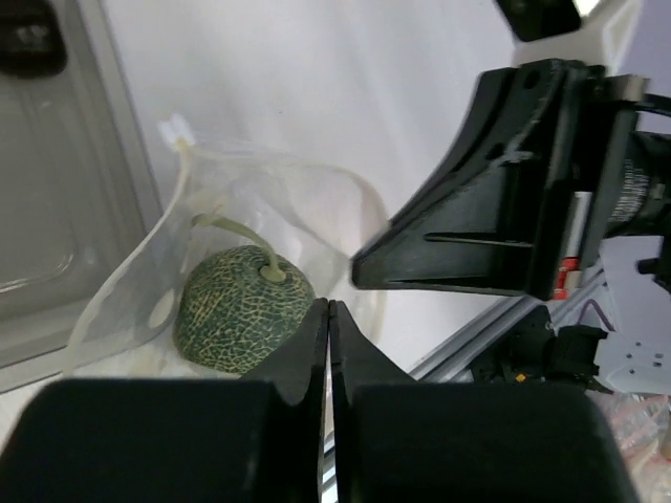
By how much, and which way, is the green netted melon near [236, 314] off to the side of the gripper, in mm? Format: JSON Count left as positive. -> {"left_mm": 73}
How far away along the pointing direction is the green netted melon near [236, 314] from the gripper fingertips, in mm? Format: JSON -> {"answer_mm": 79}
